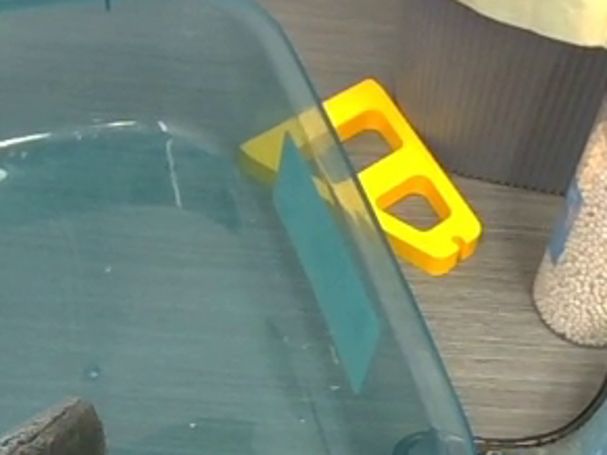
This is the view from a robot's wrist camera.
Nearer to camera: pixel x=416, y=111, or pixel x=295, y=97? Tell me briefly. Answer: Pixel x=295, y=97, I think.
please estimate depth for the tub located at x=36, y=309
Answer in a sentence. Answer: Its depth is about 17.5 inches.
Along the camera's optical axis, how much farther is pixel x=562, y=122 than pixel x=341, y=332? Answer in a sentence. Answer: Depth difference is 2.4 inches.
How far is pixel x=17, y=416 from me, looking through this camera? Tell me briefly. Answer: 16.0 inches from the camera.
